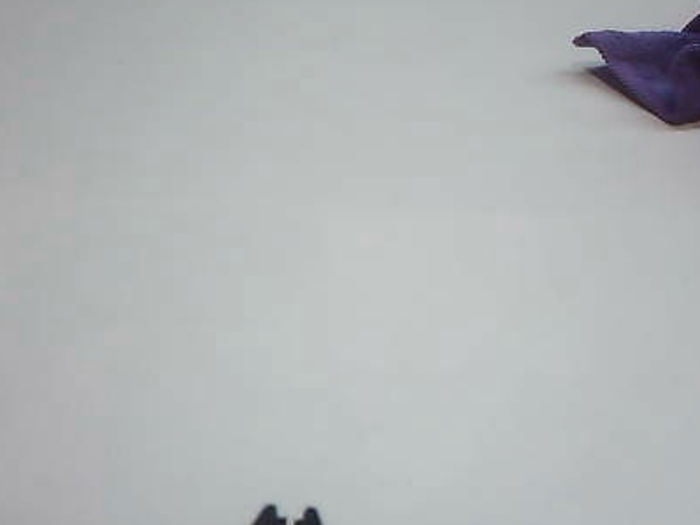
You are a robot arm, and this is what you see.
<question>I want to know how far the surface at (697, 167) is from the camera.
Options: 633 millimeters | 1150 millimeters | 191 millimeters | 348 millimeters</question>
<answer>348 millimeters</answer>
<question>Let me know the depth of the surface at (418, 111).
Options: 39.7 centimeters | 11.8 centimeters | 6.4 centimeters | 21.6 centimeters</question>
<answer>39.7 centimeters</answer>
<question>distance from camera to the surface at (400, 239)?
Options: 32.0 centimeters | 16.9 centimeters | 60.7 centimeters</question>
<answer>32.0 centimeters</answer>
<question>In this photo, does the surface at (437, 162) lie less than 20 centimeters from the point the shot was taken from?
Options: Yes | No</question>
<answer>No</answer>
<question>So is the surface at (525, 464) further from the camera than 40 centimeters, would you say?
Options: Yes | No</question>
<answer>No</answer>
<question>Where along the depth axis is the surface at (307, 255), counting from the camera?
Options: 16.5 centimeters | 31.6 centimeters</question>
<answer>31.6 centimeters</answer>
